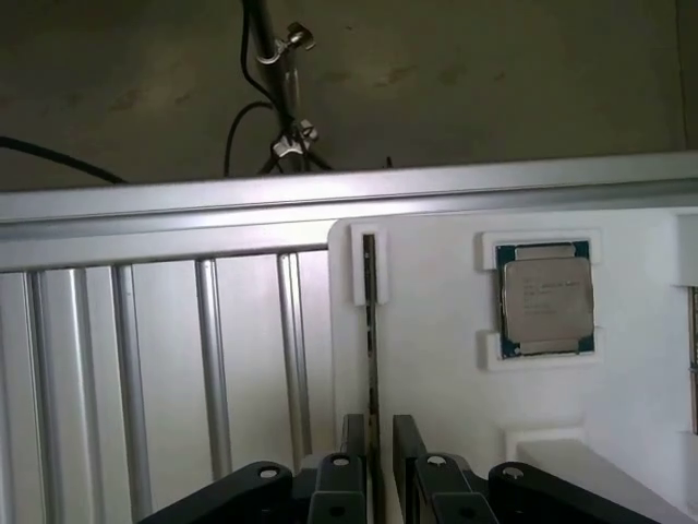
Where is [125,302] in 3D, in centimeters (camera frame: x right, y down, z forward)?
(-10.7, 1.7, 20.5)

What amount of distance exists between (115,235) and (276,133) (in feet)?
2.978

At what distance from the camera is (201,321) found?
8.15 inches

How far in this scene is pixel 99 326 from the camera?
0.668 feet

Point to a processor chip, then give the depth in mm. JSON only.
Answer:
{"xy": [545, 298], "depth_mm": 195}

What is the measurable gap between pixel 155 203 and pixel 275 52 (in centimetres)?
23.6

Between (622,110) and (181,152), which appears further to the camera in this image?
(622,110)

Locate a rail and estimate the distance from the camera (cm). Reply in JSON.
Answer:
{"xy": [328, 197], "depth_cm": 21.1}

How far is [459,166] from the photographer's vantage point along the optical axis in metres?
0.216

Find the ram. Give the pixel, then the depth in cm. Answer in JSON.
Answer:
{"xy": [371, 329], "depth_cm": 18.5}

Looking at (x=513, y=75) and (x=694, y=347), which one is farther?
(x=513, y=75)

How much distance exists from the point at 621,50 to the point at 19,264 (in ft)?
4.590

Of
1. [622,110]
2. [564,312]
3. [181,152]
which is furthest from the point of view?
[622,110]

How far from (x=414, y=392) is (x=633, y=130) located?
1.231 metres

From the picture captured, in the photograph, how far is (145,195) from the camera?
0.205 meters

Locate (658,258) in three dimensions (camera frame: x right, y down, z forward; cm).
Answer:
(15.5, -0.4, 21.2)

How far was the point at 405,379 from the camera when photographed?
8.02 inches

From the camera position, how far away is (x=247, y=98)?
1.055m

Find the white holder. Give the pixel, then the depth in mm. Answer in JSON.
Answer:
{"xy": [436, 372], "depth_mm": 204}

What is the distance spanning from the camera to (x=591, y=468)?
0.173 m

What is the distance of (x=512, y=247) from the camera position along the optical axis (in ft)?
0.646
